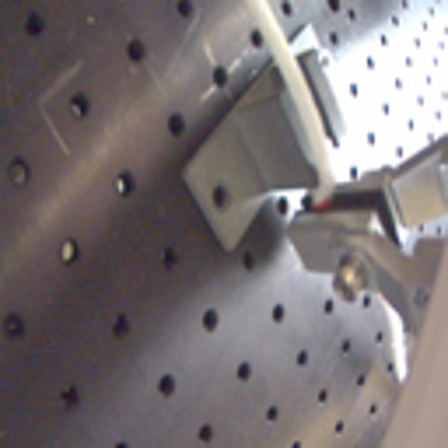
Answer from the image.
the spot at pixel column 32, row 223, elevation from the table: 0.00 m.
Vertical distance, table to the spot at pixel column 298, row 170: 0.02 m.
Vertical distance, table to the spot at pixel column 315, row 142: 0.03 m.
